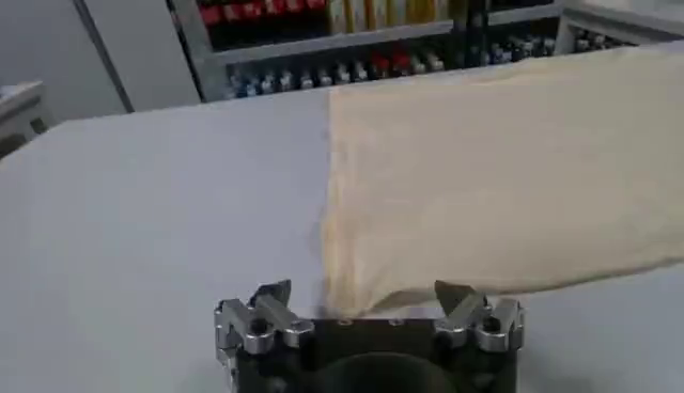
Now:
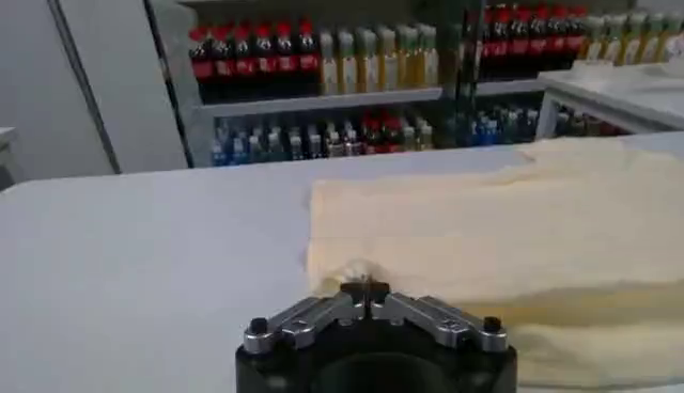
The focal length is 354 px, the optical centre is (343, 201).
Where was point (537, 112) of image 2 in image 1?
[553, 40]
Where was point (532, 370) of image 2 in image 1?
[502, 228]
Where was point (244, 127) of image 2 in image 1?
[255, 74]
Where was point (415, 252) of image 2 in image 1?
[412, 155]
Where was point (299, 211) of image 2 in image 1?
[310, 131]
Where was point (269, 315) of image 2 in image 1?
[286, 204]
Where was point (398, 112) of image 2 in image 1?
[408, 50]
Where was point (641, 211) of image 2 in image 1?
[628, 113]
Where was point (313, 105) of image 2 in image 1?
[323, 45]
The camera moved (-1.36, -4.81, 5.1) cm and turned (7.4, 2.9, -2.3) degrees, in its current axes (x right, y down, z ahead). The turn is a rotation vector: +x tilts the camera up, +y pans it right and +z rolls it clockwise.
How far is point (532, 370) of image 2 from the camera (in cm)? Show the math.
Same point in image 1: (502, 228)
Lens distortion: small
Corrected for the turn = (502, 228) rotated by (-7.4, -2.9, 2.3) degrees = (482, 280)
Parallax in y = 280 - 370 = -90 px
Pixels from centre = 280 - 201 = 79 px
Depth = (focal length * move down - pixels from centre * move ahead) / parallax = (354 * (-4.81) - 79 * 5.1) / (-90) = (-1702.74 - 402.9) / (-90) = -2105.64 / (-90) = 23.4 cm
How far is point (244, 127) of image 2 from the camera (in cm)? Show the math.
Same point in image 1: (255, 74)
Lens distortion: small
Corrected for the turn = (255, 74) rotated by (-7.4, -2.9, 2.3) degrees = (244, 119)
Parallax in y = 119 - 127 = -8 px, too small to triangulate
Estimated depth ~ 144.4 cm
